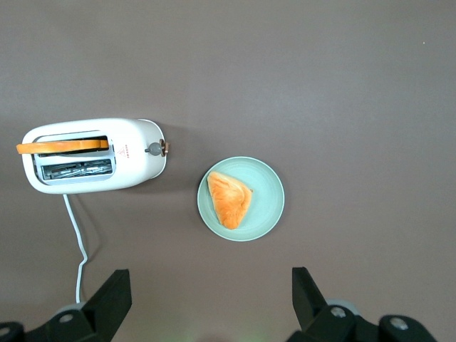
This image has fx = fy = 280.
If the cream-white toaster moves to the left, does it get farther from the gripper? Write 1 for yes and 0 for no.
1
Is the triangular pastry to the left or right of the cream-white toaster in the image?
Right.
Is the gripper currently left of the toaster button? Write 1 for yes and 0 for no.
0
